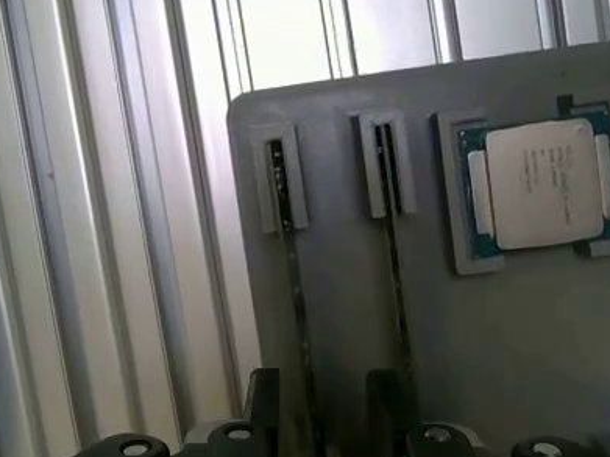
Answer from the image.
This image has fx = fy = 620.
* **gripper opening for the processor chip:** 38 mm
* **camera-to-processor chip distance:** 211 mm
